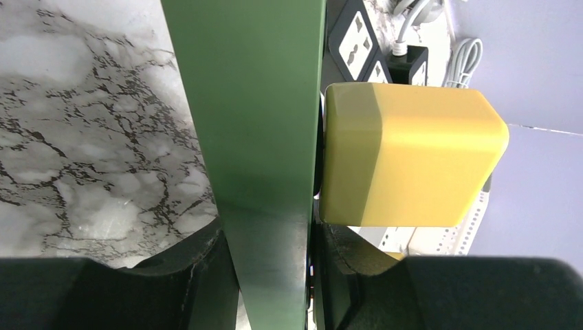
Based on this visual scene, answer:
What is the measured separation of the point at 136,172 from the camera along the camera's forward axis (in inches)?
5.63

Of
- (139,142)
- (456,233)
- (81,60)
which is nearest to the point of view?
(81,60)

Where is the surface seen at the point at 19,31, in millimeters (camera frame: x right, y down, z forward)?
(-93, -47, 100)

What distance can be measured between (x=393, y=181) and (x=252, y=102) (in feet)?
0.14

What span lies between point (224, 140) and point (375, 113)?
0.04m

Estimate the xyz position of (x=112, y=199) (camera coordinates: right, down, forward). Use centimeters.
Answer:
(-8.5, 1.4, 13.7)

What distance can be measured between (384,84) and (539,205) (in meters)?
0.86

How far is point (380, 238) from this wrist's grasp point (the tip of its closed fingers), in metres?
0.25

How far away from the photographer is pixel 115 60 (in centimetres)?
12.4

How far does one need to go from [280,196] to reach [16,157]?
102 mm

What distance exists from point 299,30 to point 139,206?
13.1 cm

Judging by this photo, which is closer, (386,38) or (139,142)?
(139,142)

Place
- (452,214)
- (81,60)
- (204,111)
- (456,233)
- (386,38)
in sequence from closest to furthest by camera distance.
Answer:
(204,111) < (452,214) < (81,60) < (386,38) < (456,233)

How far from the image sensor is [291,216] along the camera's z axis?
8.8 cm

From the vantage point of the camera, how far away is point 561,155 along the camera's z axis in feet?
2.34

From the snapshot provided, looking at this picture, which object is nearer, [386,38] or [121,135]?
[121,135]

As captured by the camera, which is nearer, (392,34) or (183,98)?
(183,98)

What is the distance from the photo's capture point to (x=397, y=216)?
0.09 m

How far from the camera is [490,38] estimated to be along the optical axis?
1.574 feet

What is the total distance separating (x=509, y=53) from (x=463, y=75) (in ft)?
0.33

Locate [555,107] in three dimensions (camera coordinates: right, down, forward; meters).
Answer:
(0.552, -0.129, 0.621)

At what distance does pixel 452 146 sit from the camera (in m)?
0.07

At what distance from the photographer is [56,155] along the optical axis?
0.383 ft

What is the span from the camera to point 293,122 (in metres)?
0.07

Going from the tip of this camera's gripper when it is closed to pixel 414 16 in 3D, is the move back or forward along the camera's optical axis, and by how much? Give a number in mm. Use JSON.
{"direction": "forward", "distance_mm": 126}

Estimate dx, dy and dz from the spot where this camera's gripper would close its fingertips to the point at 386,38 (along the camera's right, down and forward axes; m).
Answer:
(0.101, -0.152, 0.154)

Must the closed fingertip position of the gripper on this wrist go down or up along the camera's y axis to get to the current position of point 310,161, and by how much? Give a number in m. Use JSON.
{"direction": "up", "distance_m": 0.021}
